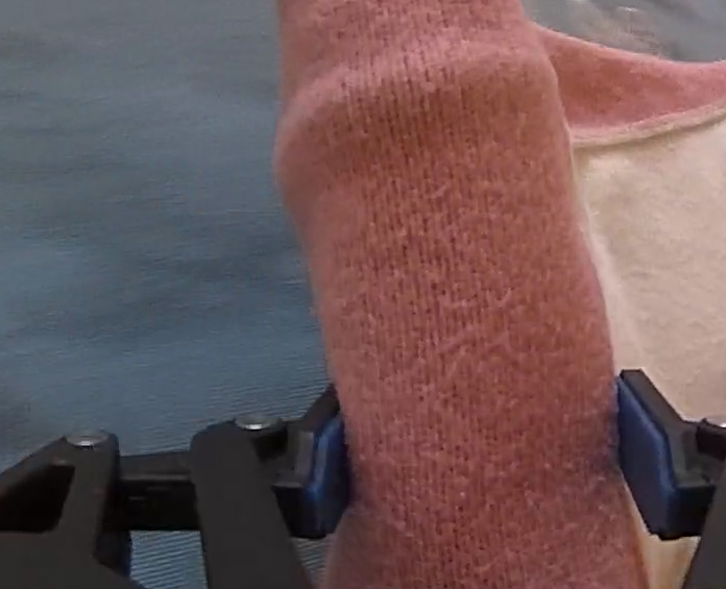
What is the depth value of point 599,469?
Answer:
about 12.0 cm
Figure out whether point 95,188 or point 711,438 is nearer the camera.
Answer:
point 711,438
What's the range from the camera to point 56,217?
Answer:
about 19.4 cm
